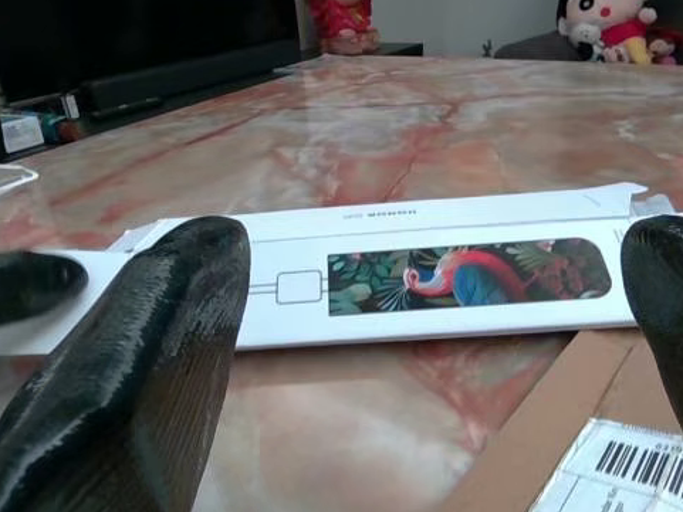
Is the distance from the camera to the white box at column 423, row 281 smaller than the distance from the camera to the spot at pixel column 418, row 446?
no

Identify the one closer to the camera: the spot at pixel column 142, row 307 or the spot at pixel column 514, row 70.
the spot at pixel column 142, row 307

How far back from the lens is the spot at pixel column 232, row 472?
approx. 20.7cm

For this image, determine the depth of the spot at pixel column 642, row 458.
approx. 18.4cm

